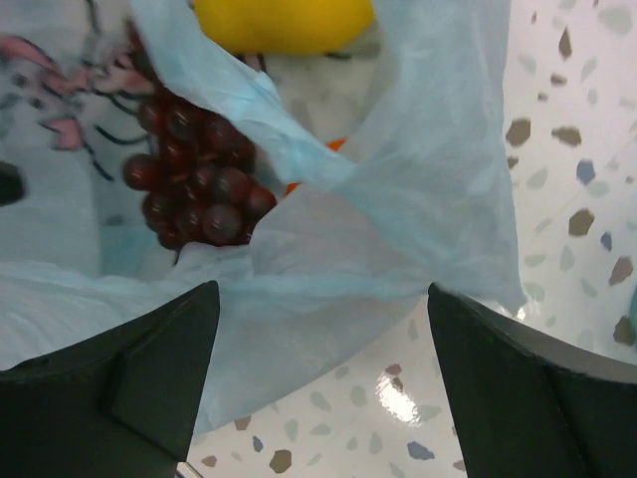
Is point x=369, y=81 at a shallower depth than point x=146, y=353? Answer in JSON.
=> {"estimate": false}
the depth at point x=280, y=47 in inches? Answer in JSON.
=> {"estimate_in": 9.2}
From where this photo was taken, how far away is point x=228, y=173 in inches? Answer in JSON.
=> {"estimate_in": 8.1}
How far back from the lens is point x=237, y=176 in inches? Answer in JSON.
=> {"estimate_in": 8.1}
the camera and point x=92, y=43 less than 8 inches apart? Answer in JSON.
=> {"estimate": false}
